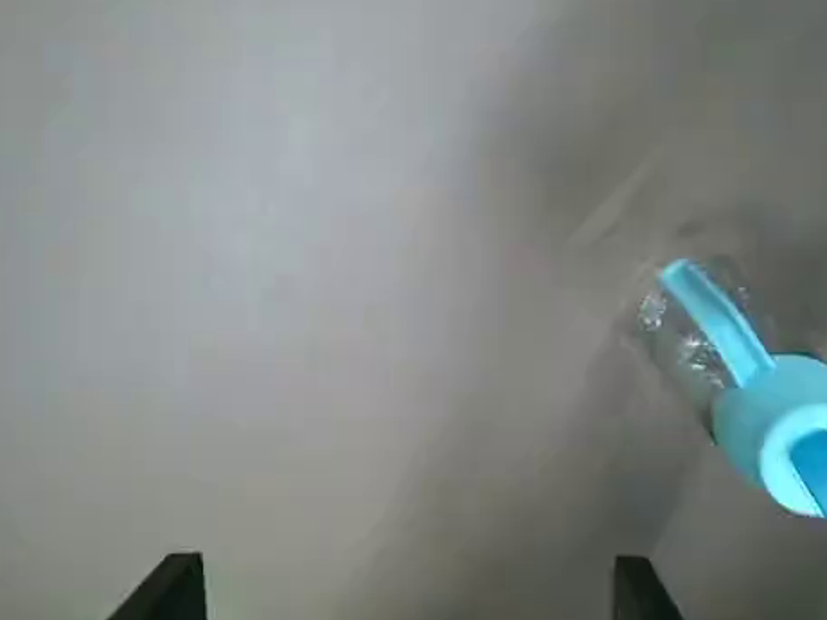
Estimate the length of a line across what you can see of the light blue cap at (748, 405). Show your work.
Real size ≈ 5.7 cm
Endpoints: (718, 443), (791, 354)
Size in pixels = √((791 - 718)² + (443 - 354)²) = 115 px
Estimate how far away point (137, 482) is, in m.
0.56
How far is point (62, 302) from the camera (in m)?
0.51
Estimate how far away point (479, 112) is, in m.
0.46
